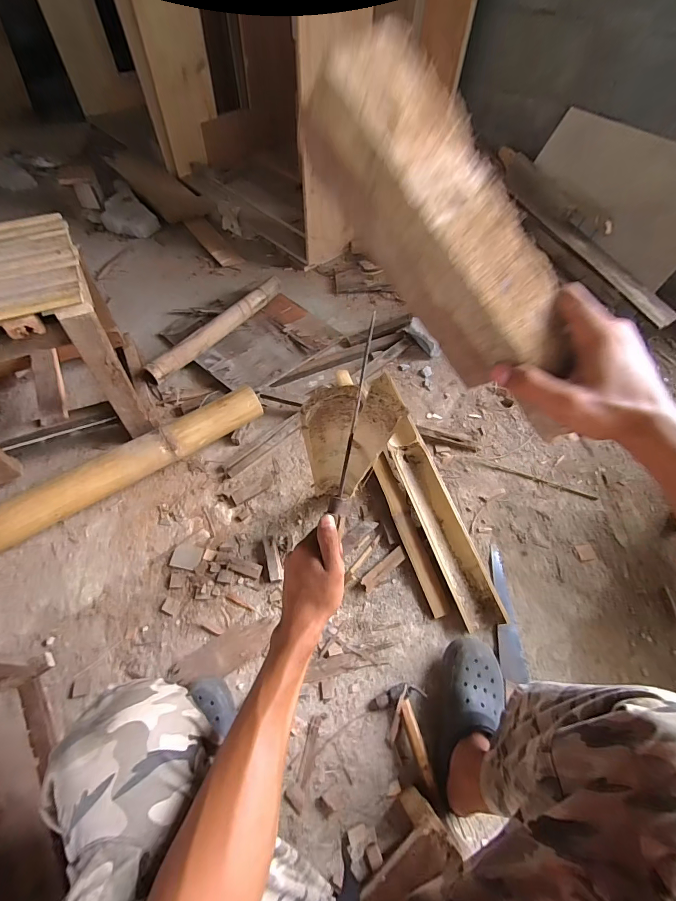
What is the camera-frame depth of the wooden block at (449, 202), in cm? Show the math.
Edge pixels: (358, 32), (547, 371)
True size across the view: about 30.0 cm
Apparent size = sqrt((547 - 358)^2 + (371 - 32)^2) = 388 px
Focal length: about 370 px
Distance = focal length * true size / apparent size = 370 * 30.0 / 388 = 28.6 cm
